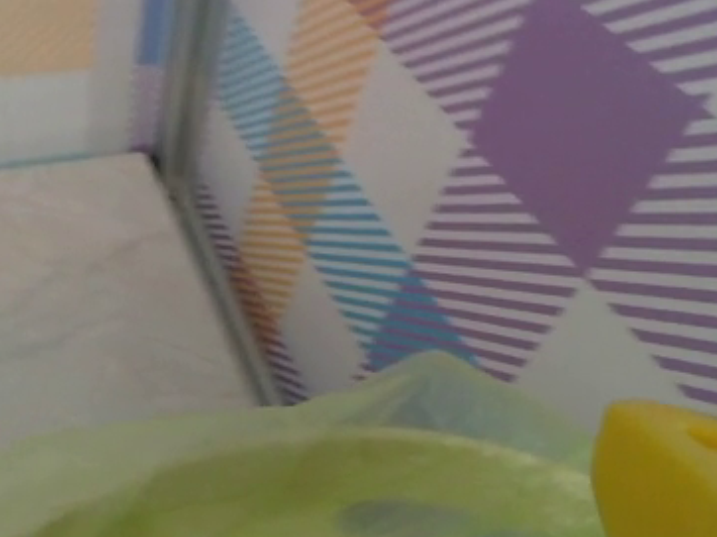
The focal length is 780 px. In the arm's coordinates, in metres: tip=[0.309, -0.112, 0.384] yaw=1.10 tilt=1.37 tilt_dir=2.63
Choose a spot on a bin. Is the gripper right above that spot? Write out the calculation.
Bin: pixel (300, 510)
Where the gripper would land: below the image
Error right in the image ≈ 0.027 m
Error up in the image ≈ 0.045 m
Image right, in the arm's axes = (cos(yaw), sin(yaw)) = (cos(1.10), sin(1.10)) = (0.454, 0.891)
Image up, in the arm's axes = (-sin(yaw), cos(yaw)) = (-0.891, 0.454)
Move = error right × image right + error up × image up = 0.027 × (0.454, 0.891) + 0.045 × (-0.891, 0.454) = (-0.028, 0.044) m
Goal = tip + move = (0.309, -0.112) + (-0.028, 0.044) = (0.281, -0.068) m
Distance to move = √((-0.028)² + 0.044²) = 0.052 m
Lined up (within 0.02 m)? 0.052 ≥ 0.02, so no
